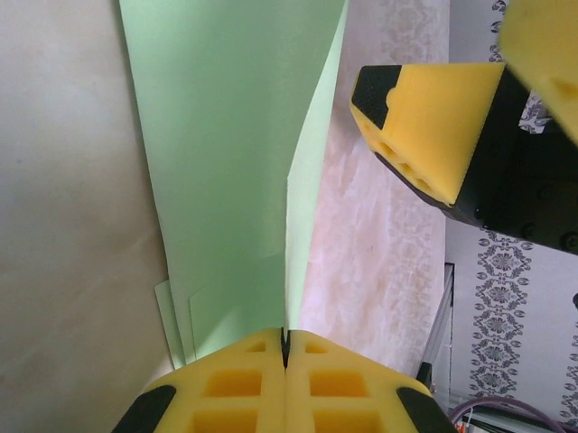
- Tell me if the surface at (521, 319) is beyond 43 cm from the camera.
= yes
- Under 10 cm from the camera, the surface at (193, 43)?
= yes
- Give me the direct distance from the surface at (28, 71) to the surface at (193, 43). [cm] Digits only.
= 3.2
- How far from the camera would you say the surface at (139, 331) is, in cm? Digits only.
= 8.6
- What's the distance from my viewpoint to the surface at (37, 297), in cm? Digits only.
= 6.6
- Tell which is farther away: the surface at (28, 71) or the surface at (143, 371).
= surface at (143, 371)
